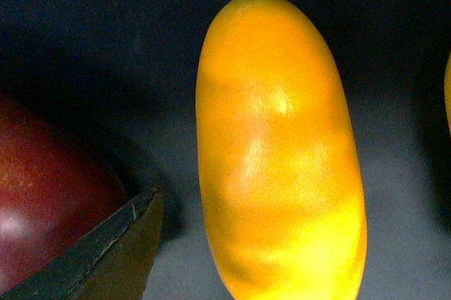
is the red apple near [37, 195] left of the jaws Yes.
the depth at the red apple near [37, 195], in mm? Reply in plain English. It's 108 millimeters away.
